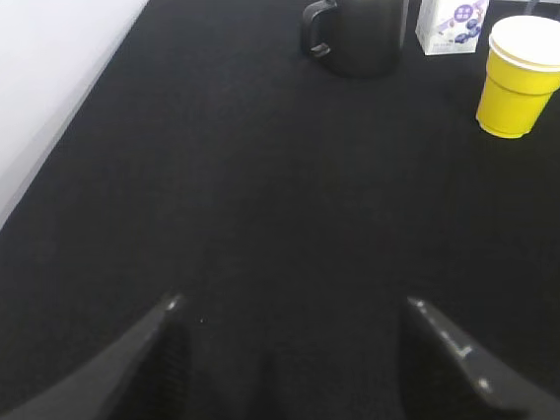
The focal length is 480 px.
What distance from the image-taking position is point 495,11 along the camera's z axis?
0.585m

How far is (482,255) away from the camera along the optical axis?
0.348 m

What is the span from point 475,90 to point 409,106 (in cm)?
7.3

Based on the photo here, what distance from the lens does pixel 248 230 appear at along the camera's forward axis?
1.203ft

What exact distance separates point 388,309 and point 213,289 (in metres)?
0.118

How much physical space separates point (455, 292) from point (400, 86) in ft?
0.791

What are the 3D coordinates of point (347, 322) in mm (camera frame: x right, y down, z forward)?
(44, 73, 315)

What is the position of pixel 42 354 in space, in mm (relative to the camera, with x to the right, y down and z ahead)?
(-146, 89, 303)

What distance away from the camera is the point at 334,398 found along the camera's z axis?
0.927 ft

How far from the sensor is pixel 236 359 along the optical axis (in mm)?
299

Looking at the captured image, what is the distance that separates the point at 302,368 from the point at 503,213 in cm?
20.0

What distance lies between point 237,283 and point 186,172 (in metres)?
0.121

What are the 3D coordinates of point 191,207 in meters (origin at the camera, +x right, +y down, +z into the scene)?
(-0.070, -0.002, 0.382)

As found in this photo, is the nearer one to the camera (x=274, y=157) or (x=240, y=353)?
(x=240, y=353)

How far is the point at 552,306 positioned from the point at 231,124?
0.968 feet

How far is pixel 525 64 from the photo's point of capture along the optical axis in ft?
1.231

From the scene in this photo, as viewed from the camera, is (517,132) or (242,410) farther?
(517,132)

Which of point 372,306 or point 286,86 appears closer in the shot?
point 372,306

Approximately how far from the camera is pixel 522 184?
394mm

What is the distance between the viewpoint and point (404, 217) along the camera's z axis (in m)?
0.373

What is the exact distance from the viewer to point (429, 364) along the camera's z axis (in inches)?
3.68
